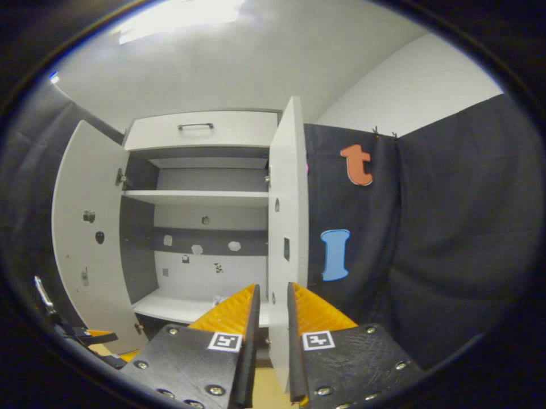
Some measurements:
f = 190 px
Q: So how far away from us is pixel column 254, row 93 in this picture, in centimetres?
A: Close to 207.1cm.
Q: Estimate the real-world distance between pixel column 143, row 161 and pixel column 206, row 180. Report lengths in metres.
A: Just about 0.308m.
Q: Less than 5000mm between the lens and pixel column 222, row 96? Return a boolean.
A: True
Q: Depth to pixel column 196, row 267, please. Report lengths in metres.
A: Estimated at 0.702m.
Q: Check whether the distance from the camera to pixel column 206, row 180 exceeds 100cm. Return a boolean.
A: False
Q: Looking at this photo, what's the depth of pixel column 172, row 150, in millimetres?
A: I'd estimate 520mm.
